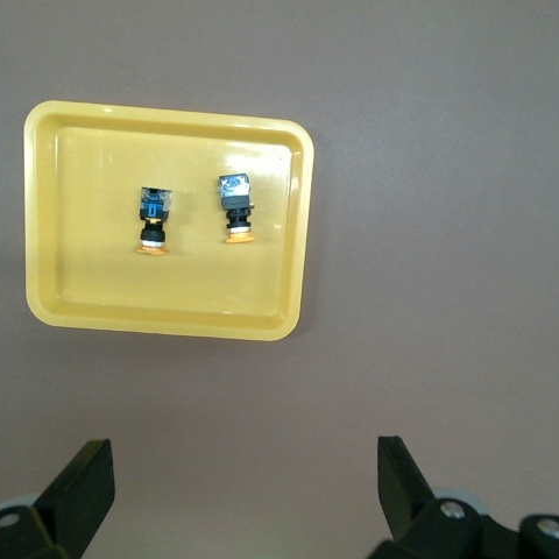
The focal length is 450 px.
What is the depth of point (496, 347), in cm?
59.0
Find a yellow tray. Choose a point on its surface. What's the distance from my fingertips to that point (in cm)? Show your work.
Where the fingertips would meet: pixel (245, 445), depth ≈ 16.4 cm
Yellow tray: pixel (90, 154), depth ≈ 53.9 cm
Ahead = object depth − fingertip depth = 53.9 − 16.4 = 37.5 cm
Right of the fingertips ≈ -21.2 cm
Down from the fingertips ≈ -21.3 cm
Distance = √(ahead² + right² + down²) = √(37.5² + (-21.2)² + (-21.3)²) = 48.1 cm
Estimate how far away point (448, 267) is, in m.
0.57
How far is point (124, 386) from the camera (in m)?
0.59
